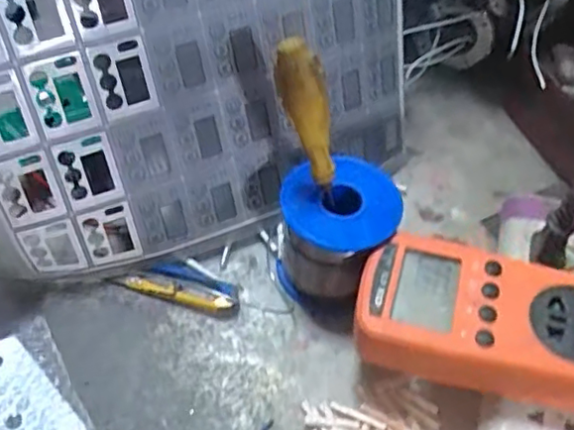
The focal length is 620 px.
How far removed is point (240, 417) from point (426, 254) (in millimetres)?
129

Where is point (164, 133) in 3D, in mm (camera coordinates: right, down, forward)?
(-68, -44, 337)

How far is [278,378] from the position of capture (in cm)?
33.6

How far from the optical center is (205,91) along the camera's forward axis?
1.126 feet

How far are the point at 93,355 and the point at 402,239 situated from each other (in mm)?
181

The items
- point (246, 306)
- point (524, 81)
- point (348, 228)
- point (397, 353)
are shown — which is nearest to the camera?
point (397, 353)

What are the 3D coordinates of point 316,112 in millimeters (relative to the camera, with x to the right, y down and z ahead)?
(14, -50, 303)

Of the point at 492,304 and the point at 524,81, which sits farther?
the point at 524,81

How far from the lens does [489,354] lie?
0.285 metres

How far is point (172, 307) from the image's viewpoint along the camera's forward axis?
1.174ft

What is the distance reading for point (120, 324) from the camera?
1.154 ft

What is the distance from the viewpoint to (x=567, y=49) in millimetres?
454

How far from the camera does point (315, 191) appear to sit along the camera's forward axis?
0.341 metres

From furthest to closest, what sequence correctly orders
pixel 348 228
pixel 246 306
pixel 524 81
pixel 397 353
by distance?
1. pixel 524 81
2. pixel 246 306
3. pixel 348 228
4. pixel 397 353

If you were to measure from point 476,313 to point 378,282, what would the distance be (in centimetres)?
4.8

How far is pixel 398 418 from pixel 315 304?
0.081 m

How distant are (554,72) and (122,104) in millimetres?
316

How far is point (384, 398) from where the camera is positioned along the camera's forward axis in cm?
32.8

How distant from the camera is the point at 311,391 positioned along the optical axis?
0.330m

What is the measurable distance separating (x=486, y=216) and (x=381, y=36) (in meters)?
0.138

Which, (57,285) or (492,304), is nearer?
(492,304)

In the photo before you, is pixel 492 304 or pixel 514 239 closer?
pixel 492 304

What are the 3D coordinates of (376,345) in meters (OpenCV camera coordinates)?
(0.043, 0.063, 0.298)
